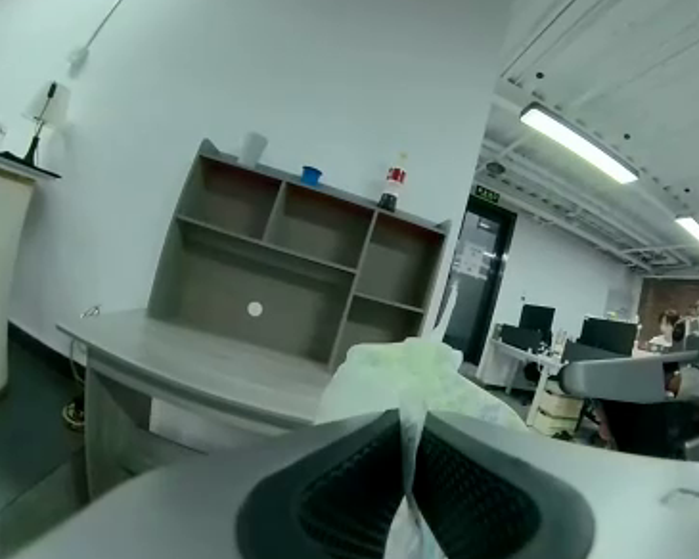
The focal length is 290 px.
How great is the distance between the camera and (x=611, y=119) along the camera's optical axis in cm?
162.6

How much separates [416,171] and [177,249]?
91.1 cm

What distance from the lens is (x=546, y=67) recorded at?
1.522 metres

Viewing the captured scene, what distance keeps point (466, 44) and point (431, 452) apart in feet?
5.354

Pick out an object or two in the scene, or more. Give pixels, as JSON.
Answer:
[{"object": "wrap", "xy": [403, 376]}]

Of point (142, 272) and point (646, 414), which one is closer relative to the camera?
point (646, 414)

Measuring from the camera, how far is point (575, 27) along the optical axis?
43.00 inches

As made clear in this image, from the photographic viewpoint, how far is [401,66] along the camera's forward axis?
1.056 m

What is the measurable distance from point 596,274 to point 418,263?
14.978 feet

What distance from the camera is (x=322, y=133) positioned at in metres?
1.037

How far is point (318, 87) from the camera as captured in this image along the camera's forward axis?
1.035 meters

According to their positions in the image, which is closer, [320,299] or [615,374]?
[615,374]

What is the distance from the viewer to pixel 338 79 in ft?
3.412

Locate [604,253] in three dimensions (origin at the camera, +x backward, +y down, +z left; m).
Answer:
(-3.671, -0.426, -4.221)

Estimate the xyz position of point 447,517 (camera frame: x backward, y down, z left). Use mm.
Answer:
(-76, 80, -29)

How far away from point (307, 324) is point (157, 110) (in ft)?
3.430

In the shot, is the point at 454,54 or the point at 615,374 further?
the point at 454,54

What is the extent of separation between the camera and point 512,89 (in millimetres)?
1894
